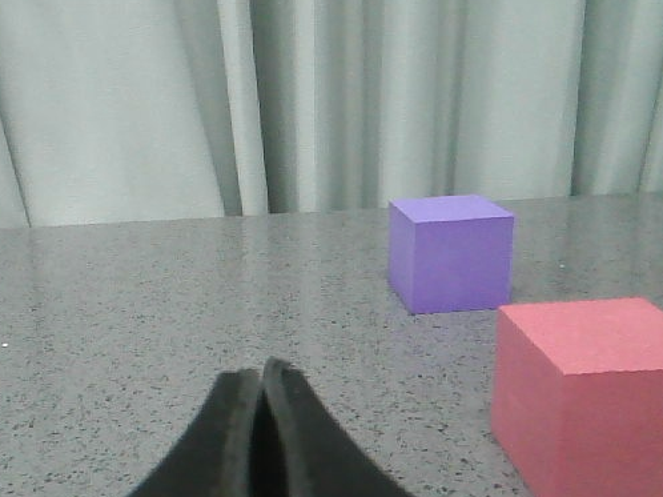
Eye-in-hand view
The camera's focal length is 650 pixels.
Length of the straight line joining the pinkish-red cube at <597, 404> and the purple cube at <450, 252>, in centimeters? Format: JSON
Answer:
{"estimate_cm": 18.5}
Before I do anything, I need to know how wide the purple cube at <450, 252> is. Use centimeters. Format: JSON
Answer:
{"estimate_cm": 8.1}
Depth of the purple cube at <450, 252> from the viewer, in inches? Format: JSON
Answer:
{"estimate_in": 15.5}
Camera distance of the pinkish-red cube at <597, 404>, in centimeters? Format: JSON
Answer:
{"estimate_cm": 21.7}
